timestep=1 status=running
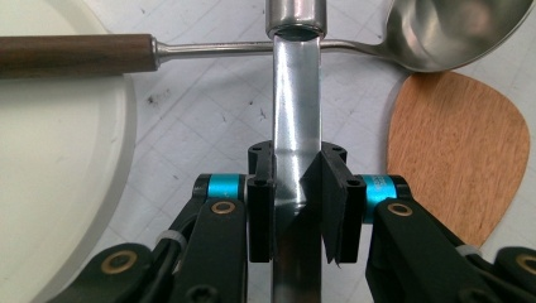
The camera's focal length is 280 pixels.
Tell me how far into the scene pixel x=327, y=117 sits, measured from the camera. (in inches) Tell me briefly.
Around 5.9 inches.
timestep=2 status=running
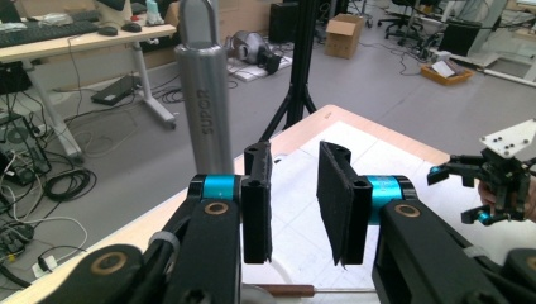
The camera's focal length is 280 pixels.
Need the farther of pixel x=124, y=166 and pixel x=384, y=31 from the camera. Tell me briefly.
Pixel x=384, y=31 is the farther one.
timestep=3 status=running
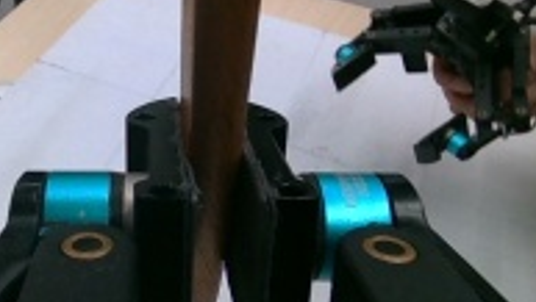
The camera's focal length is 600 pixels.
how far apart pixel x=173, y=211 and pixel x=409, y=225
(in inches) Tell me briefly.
They're about 1.2 inches apart.
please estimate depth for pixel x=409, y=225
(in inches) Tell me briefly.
Its depth is about 3.4 inches.
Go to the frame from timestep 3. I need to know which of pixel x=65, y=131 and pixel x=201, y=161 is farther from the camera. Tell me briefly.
Pixel x=65, y=131 lies farther out.
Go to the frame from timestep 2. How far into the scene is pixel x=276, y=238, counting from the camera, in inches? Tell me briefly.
19.6 inches.
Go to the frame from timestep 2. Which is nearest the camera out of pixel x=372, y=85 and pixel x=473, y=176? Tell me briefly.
Closer: pixel x=473, y=176
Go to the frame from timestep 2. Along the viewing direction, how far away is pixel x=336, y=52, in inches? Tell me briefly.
121.9 inches or so.
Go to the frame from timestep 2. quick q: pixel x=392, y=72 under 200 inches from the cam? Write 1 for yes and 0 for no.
1
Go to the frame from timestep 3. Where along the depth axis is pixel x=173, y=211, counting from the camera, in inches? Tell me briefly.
Depth: 3.1 inches.
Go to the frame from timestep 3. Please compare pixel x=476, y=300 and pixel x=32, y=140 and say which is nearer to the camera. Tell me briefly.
Pixel x=476, y=300 is closer to the camera.
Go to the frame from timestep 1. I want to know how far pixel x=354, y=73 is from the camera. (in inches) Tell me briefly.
Its depth is about 6.3 inches.
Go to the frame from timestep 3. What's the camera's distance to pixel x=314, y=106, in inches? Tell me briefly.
Close to 24.1 inches.
